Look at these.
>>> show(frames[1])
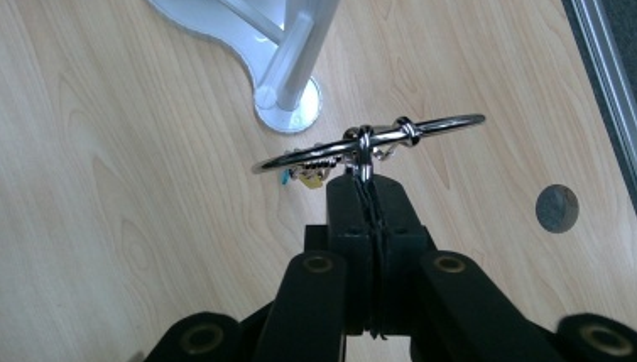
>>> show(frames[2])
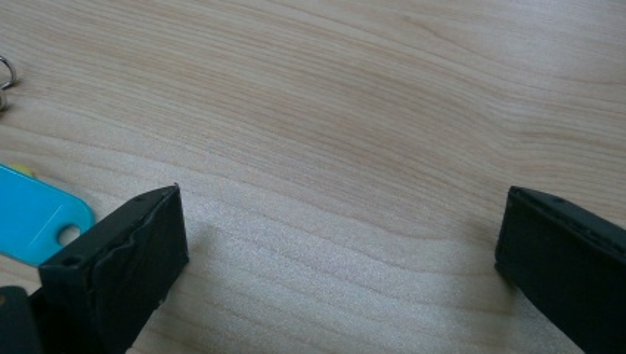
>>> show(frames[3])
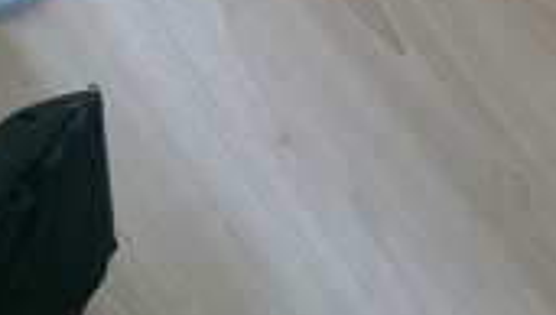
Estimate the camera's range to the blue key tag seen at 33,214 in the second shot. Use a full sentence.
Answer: From where the picture was taken, the blue key tag seen at 33,214 in the second shot is about 96 mm away.
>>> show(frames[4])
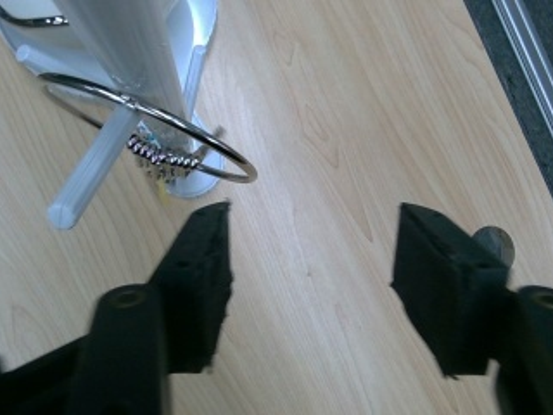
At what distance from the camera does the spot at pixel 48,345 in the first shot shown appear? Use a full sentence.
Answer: The camera sees the spot at pixel 48,345 in the first shot shown at a depth of 296 mm.
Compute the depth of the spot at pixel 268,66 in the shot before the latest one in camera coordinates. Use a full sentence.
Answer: Relative to the camera, the spot at pixel 268,66 in the shot before the latest one sits at a depth of 282 mm.
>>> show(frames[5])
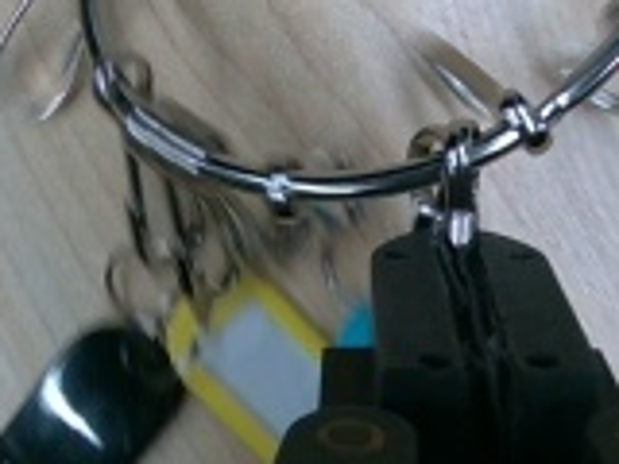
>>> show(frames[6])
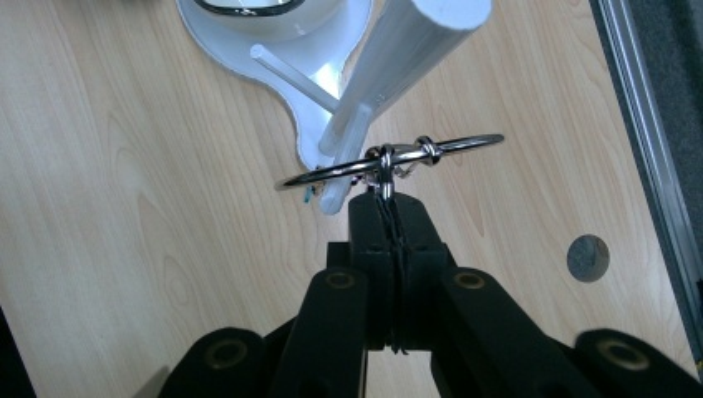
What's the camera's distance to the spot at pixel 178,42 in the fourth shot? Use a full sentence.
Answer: Seen from the camera, the spot at pixel 178,42 in the fourth shot lies at a depth of 296 mm.
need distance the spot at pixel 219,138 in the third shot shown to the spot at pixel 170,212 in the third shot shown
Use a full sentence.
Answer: The actual distance between the spot at pixel 219,138 in the third shot shown and the spot at pixel 170,212 in the third shot shown is close to 33 mm.
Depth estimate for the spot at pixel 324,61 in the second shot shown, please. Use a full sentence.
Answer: From where the picture was taken, the spot at pixel 324,61 in the second shot shown is about 133 mm away.
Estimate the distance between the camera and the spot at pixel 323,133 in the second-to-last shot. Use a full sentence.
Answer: The spot at pixel 323,133 in the second-to-last shot appears at a camera distance of 143 mm.
